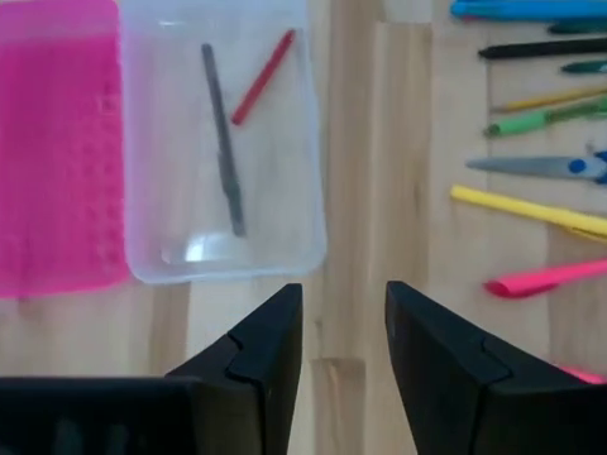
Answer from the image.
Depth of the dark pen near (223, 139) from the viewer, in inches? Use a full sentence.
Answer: In this image, the depth of the dark pen near (223, 139) is roughly 12.4 inches.
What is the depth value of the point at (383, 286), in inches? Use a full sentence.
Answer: In camera coordinates, the point at (383, 286) has a depth of 11.8 inches.
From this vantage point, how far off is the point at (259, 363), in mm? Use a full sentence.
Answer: The depth of the point at (259, 363) is 64 millimeters.
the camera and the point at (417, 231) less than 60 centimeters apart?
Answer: yes
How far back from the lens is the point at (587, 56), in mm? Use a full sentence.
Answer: The camera is separated from the point at (587, 56) by 315 millimeters.
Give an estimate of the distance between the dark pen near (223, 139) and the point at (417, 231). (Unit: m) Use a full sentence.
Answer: The dark pen near (223, 139) and the point at (417, 231) are 0.163 meters apart.
